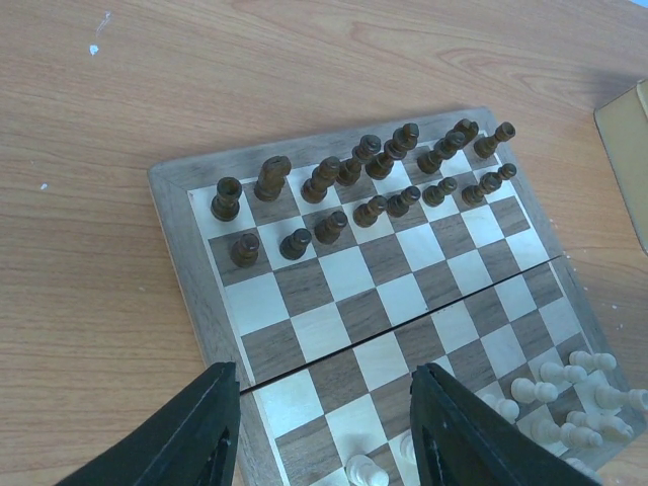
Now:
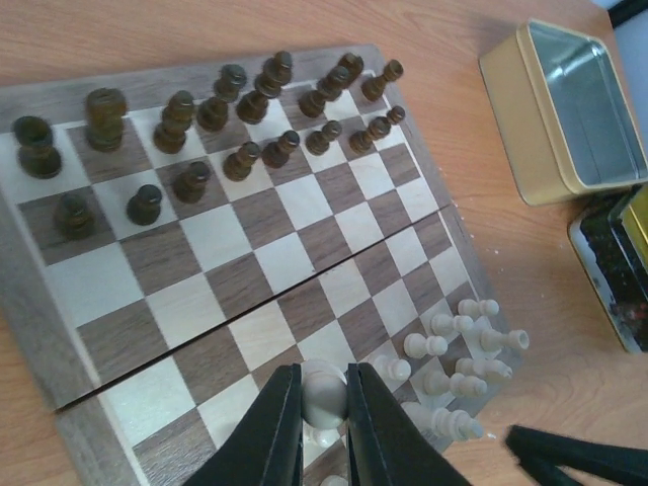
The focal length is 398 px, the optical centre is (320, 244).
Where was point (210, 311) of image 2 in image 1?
[338, 335]
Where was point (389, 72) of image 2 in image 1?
[501, 133]
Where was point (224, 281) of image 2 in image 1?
[351, 311]
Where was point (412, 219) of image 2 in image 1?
[521, 267]
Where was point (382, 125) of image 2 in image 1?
[493, 180]
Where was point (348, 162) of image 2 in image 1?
[461, 213]
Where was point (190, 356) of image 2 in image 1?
[322, 371]
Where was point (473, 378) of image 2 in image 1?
[586, 429]
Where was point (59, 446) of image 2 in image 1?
hidden
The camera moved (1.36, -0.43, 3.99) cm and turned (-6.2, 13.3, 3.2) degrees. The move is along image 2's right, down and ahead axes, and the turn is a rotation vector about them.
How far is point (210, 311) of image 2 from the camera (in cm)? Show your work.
Same point in image 1: (338, 335)
Lens distortion: small
Without the rotation = (338, 335) rotated by (6.2, -13.3, -3.2) degrees = (249, 293)
Disparity in x = 249 − 210 = 39 px
Pixels from centre = 249 − 320 = -71 px
Depth = (focal length × move right − pixels from centre × move ahead) ÷ disparity = (398 × 1.36 − (-71) × 3.99) ÷ 39 = (541.28 − (-283.29)) ÷ 39 = 824.57 ÷ 39 = 21.1 cm
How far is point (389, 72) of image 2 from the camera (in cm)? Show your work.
Same point in image 1: (501, 133)
Lens distortion: small
Without the rotation = (501, 133) rotated by (6.2, -13.3, -3.2) degrees = (396, 88)
Disparity in y = 88 − 72 = 16 px
Pixels from centre = 88 − 244 = -156 px
Depth = (focal length × move down − pixels from centre × move ahead) ÷ disparity = (398 × (-0.43) − (-156) × 3.99) ÷ 16 = (-171.14 − (-622.44)) ÷ 16 = 451.3 ÷ 16 = 28.2 cm
